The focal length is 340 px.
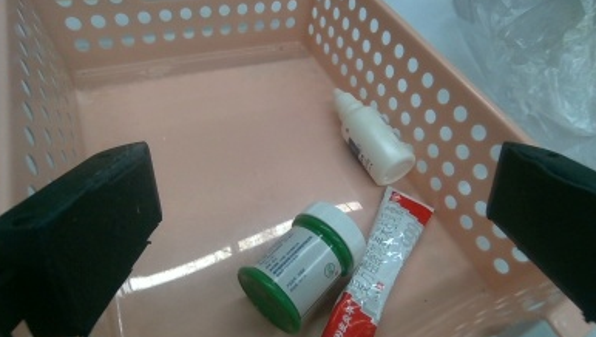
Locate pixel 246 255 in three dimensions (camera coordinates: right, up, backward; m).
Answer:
(-0.029, -0.049, -0.189)

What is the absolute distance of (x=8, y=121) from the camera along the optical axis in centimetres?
11.0

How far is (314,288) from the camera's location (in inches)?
6.02

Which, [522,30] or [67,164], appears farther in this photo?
[522,30]

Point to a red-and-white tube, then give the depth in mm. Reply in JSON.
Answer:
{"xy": [374, 274], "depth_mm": 176}

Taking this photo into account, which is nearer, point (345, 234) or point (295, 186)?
point (345, 234)

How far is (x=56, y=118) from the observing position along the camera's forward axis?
181 mm

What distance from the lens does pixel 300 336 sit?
168 millimetres

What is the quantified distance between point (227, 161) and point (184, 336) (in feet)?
0.355

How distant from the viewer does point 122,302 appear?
16.7 centimetres

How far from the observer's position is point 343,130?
0.239 m

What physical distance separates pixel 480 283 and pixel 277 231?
0.414ft

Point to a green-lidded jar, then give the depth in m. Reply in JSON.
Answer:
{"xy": [304, 263], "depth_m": 0.154}

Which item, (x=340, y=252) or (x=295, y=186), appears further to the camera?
(x=295, y=186)

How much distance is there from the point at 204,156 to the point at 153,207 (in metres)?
0.148

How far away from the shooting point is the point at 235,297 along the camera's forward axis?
0.175 meters

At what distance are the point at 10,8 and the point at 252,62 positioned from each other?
159mm

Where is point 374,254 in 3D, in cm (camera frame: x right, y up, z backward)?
(4.3, -4.8, -18.5)

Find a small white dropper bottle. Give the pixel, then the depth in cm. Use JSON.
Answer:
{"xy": [374, 139], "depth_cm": 22.0}

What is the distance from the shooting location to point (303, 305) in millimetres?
149
